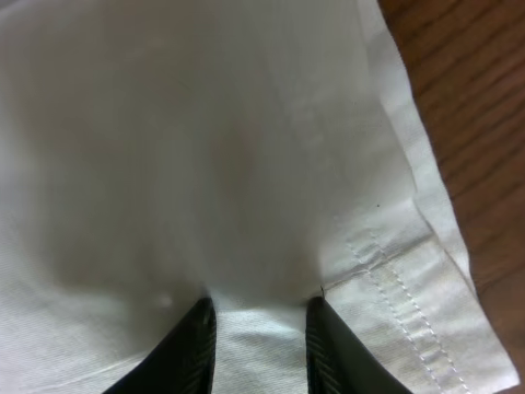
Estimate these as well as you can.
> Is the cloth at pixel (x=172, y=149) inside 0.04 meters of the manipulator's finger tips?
No
